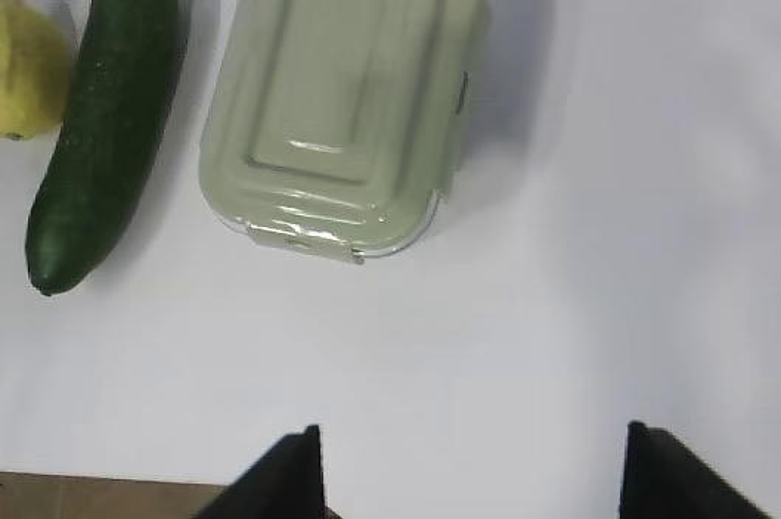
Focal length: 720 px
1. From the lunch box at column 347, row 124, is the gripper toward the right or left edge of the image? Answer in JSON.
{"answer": "right"}
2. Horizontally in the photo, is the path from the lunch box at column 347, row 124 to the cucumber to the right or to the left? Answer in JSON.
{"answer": "left"}
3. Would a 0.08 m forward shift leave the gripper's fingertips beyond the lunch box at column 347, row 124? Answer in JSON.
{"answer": false}
